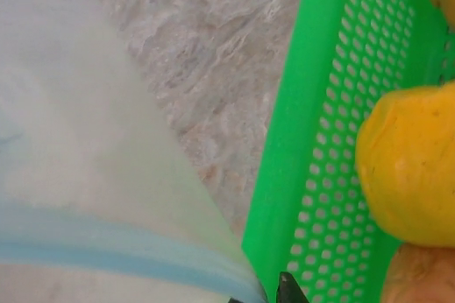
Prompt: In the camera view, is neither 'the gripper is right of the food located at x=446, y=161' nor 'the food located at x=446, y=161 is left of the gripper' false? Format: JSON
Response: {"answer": "no"}

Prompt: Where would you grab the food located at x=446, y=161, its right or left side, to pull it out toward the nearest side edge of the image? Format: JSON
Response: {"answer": "right"}

